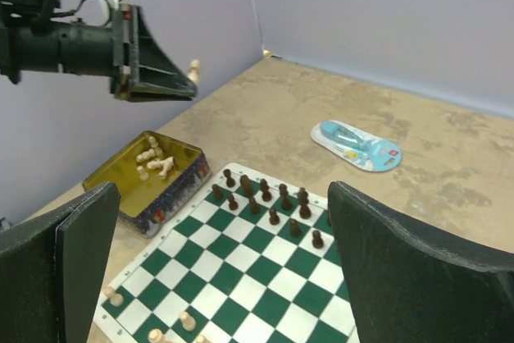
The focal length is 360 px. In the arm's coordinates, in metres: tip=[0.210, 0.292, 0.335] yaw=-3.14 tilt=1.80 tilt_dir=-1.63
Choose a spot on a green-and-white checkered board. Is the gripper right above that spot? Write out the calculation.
Green-and-white checkered board: at (225, 269)
Where the gripper would land: below the picture
Gap right in the picture ~ -0.084 m
Gap up in the picture ~ 0.181 m
Picture right, in the arm's axes = (cos(yaw), sin(yaw)) = (cos(-3.14), sin(-3.14)) = (-1.000, -0.002)
Picture up, in the arm's axes = (-sin(yaw), cos(yaw)) = (0.002, -1.000)
Move = gap right * picture right + gap up * picture up = -0.084 * (-1.000, -0.002) + 0.181 * (0.002, -1.000) = (0.084, -0.181) m
Target = tip + move = (0.210, 0.292) + (0.084, -0.181) = (0.294, 0.111) m
Length of the move = sqrt(0.084**2 + (-0.181)**2) = 0.200 m
Lined up (within 0.02 m)? 0.200 >= 0.02, so no
